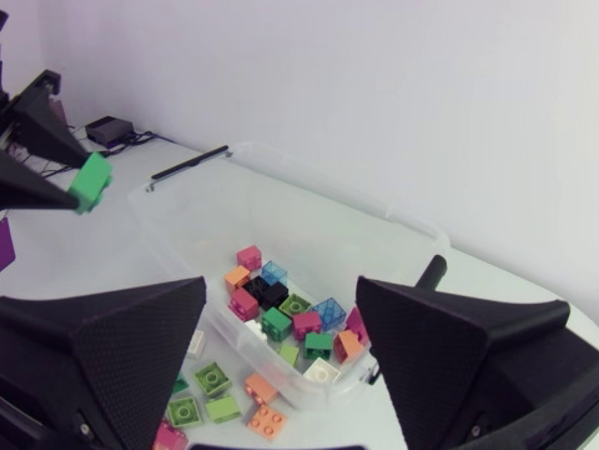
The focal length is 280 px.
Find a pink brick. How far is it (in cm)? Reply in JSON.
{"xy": [243, 306], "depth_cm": 33.0}
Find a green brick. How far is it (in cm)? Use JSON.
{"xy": [222, 408], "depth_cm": 23.1}
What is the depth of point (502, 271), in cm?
40.1
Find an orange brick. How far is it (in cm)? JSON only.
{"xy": [266, 424], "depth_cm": 22.8}
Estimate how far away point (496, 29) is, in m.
0.254
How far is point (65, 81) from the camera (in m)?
1.242
